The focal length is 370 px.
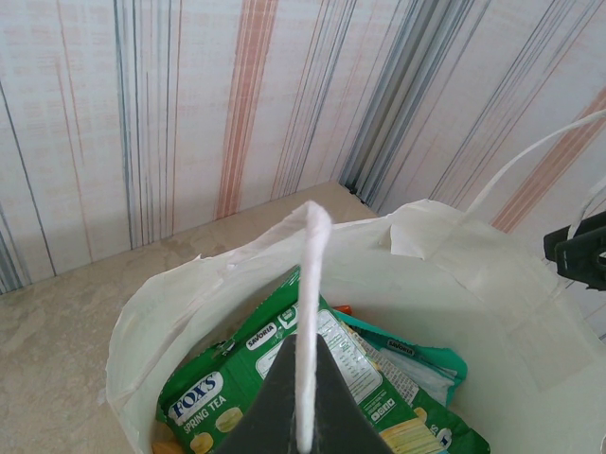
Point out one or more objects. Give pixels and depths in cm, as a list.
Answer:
- teal-green packet (426, 357): 27.5 cm

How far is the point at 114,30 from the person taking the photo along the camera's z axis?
11.69 inches

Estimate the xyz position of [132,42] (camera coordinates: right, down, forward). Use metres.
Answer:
(-0.143, -0.156, 0.312)

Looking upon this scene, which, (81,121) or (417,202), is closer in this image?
(417,202)

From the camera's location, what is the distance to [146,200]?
43.3 cm

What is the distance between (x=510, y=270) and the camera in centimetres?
23.6

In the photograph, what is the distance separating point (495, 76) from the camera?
508mm

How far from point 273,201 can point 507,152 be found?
0.36 metres

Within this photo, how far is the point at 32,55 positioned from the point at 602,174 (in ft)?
2.00

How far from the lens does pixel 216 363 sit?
23.1 cm

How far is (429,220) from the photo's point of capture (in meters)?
0.24

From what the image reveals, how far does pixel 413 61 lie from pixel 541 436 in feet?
1.71

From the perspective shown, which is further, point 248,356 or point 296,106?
point 296,106

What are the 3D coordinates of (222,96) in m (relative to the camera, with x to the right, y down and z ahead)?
(-0.085, -0.143, 0.411)

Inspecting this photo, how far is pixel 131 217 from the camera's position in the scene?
434mm

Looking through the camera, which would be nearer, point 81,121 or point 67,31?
point 67,31

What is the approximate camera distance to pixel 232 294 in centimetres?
21.7

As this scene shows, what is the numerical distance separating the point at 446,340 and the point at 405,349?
0.115 ft
